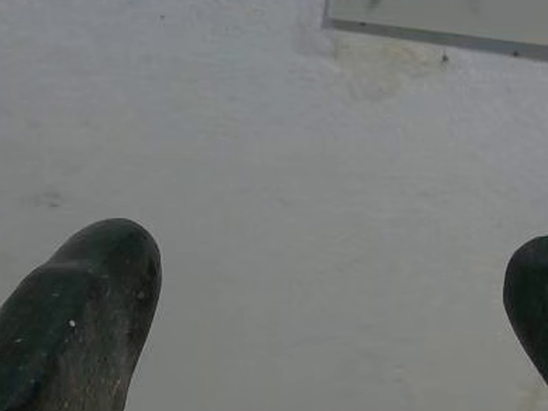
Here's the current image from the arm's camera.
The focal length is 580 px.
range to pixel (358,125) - 43 centimeters
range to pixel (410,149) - 44 centimeters
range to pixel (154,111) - 41 centimeters
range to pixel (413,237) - 48 centimeters
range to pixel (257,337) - 51 centimeters
